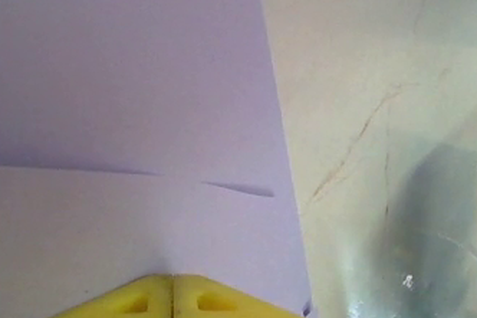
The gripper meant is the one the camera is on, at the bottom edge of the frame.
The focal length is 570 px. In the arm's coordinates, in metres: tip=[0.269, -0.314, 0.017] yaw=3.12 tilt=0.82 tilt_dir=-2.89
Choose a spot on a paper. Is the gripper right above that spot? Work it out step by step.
Paper: pixel (91, 48)
Going straight down, the gripper lands at: (161, 298)
Gap right in the image ≈ -0.013 m
Gap up in the image ≈ 0.045 m
Image right, in the arm's axes = (cos(yaw), sin(yaw)) = (cos(3.12), sin(3.12)) = (-1.000, 0.022)
Image up, in the arm's axes = (-sin(yaw), cos(yaw)) = (-0.022, -1.000)
Move = gap right × image right + gap up × image up = -0.013 × (-1.000, 0.022) + 0.045 × (-0.022, -1.000) = (0.012, -0.045) m
Goal = tip + move = (0.269, -0.314) + (0.012, -0.045) = (0.281, -0.359) m
Length of the move = √(0.012² + (-0.045)²) = 0.047 m
Lined up (within 0.02 m)? 0.047 ≥ 0.02, so no
